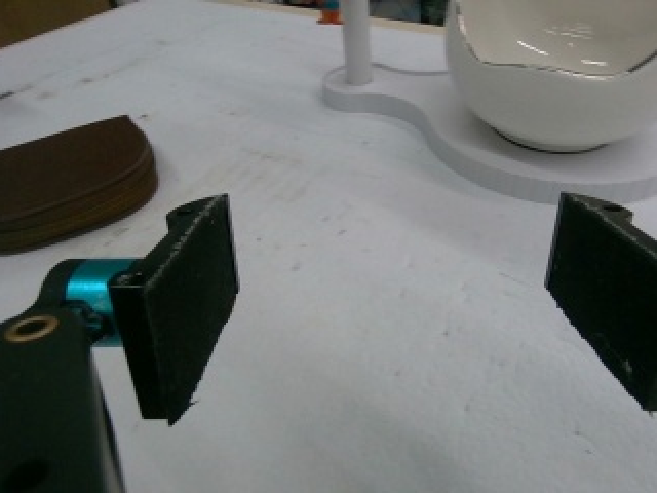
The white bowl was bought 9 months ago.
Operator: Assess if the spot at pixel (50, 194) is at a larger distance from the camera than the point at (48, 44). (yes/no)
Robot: no
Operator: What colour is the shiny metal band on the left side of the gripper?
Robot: Teal blue
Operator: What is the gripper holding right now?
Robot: The gripper is not holding anything.
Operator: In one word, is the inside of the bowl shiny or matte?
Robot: Shiny
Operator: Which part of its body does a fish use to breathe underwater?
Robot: A fish uses its gills to breathe underwater.
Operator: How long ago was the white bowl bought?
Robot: 9 months ago
